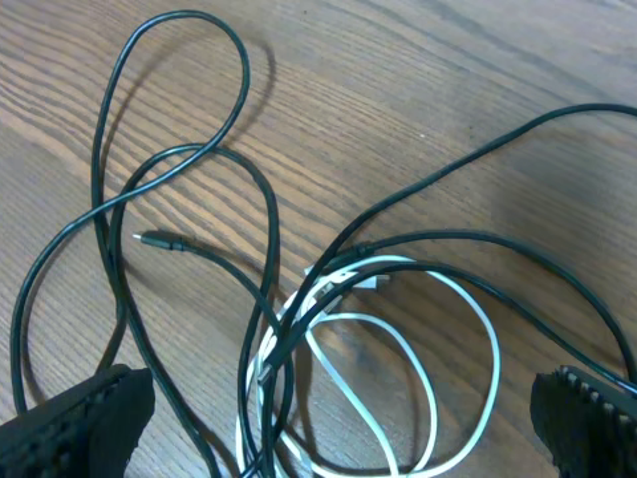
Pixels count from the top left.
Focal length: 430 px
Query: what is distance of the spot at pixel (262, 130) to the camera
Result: ~0.282 m.
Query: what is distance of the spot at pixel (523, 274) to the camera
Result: ~0.224 m.
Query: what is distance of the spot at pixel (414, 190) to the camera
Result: ~0.249 m.
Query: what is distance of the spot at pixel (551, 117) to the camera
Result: ~0.253 m.
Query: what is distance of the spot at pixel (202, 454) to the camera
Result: ~0.217 m.
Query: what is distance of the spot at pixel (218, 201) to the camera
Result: ~0.268 m.
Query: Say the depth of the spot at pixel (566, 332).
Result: ~0.210 m.
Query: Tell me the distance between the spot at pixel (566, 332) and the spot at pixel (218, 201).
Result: ~0.208 m.
